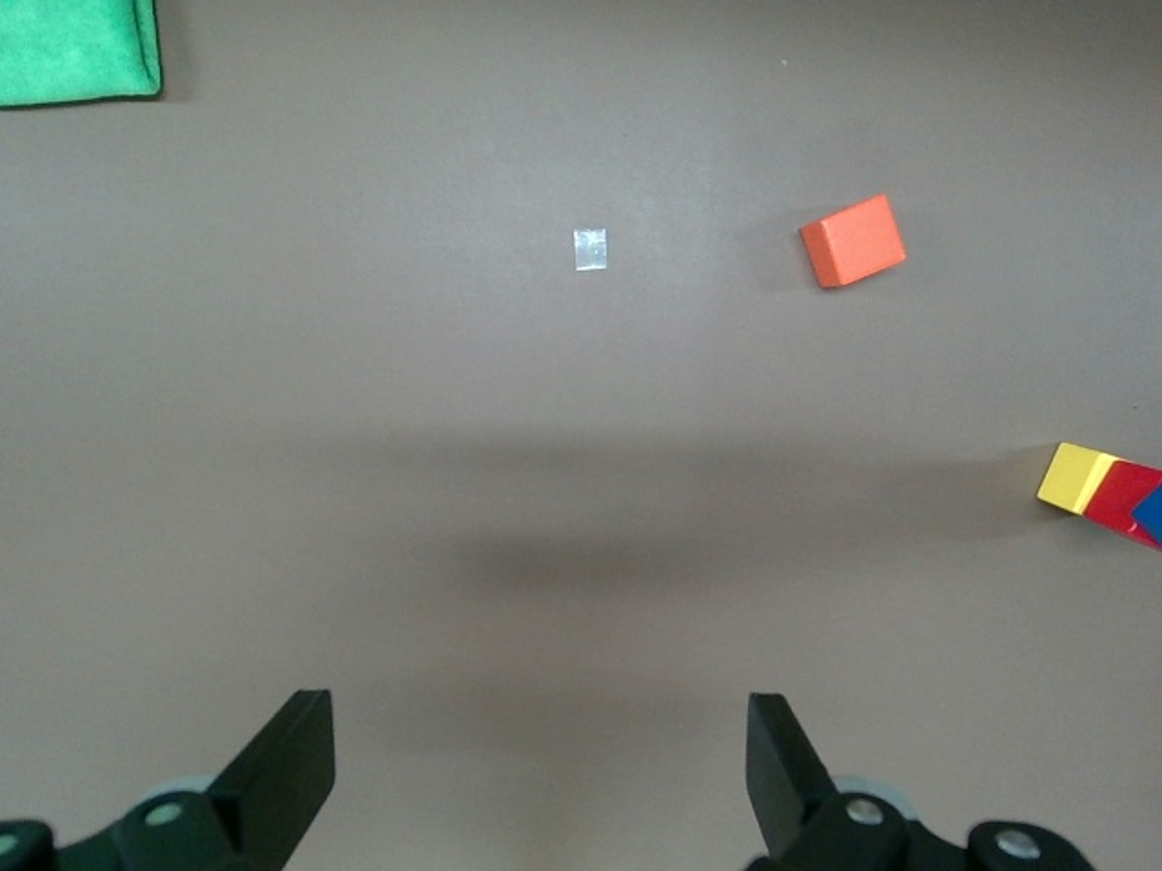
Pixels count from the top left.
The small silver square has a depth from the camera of 53.8 centimeters.
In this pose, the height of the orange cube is 4.8 centimeters.
